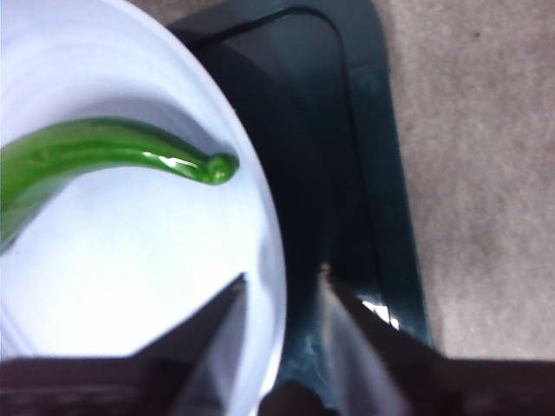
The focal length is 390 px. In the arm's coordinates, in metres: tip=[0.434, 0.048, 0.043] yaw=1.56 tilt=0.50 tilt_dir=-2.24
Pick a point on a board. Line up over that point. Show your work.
Board: pixel (355, 173)
Where the gripper would land: (287, 300)
Error right in the picture ~ 0.016 m
Error up in the picture ~ 0.041 m
Picture right, in the arm's axes = (cos(yaw), sin(yaw)) = (cos(1.56), sin(1.56)) = (0.011, 1.000)
Picture up, in the arm's axes = (-sin(yaw), cos(yaw)) = (-1.000, 0.011)
Move = error right * picture right + error up * picture up = 0.016 * (0.011, 1.000) + 0.041 * (-1.000, 0.011) = (-0.041, 0.016) m
Goal = tip + move = (0.434, 0.048) + (-0.041, 0.016) = (0.393, 0.064) m
Distance to move = sqrt((-0.041)**2 + 0.016**2) = 0.044 m
Lined up before moving (within 0.02 m)? 0.044 >= 0.02, so no
